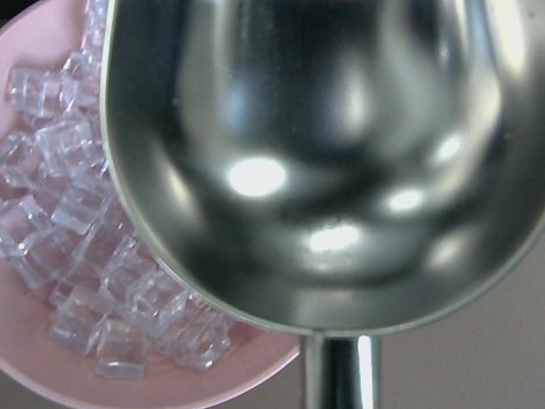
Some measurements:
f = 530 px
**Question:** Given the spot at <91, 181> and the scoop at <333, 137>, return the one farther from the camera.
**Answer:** spot at <91, 181>

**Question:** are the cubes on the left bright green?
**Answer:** No, they're clear.

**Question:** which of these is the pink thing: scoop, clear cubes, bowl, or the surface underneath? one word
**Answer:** Bowl

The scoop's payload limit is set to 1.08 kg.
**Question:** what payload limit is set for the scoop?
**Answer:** 1.08 kg

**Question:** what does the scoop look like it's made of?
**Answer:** It looks like shiny metal, probably stainless steel.

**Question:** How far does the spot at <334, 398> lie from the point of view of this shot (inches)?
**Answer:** 3.9

